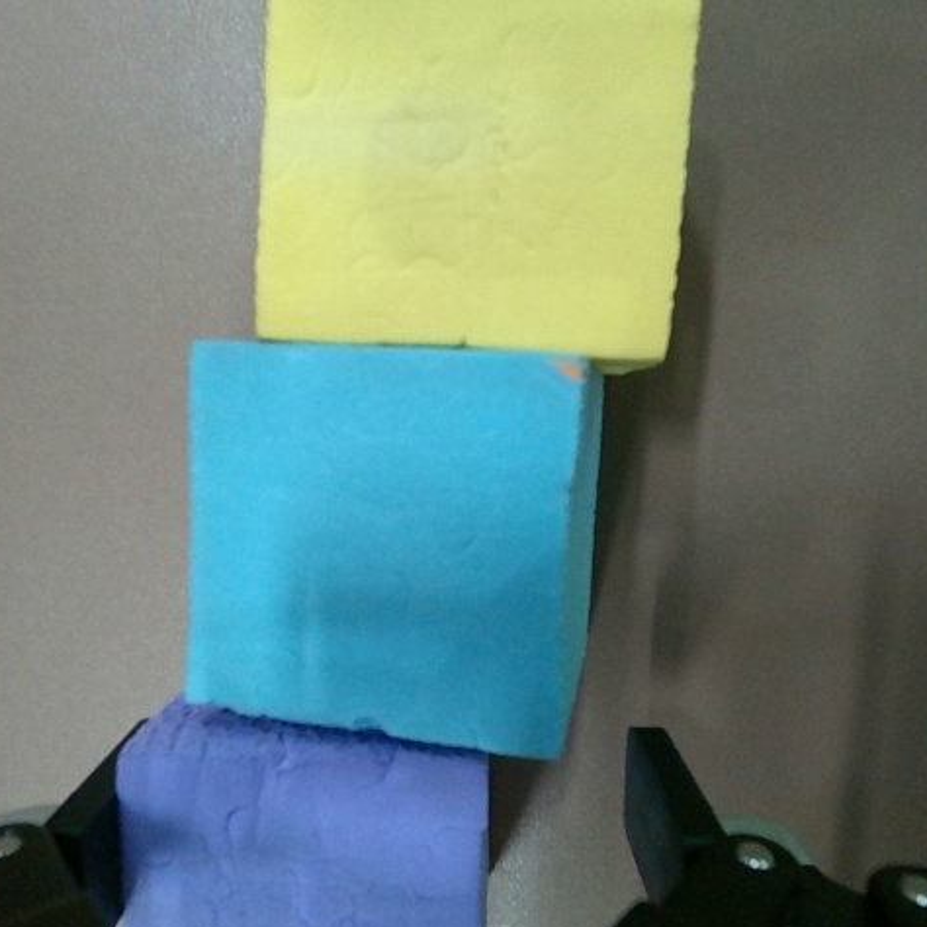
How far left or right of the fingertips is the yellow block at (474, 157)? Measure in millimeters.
Right: 14 mm
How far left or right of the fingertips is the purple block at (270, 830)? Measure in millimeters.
Left: 18 mm
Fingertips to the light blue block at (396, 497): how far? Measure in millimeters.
80 mm
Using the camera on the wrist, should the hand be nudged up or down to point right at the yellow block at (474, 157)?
Up
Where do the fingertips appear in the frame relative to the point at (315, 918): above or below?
Above
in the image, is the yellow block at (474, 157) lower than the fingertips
No
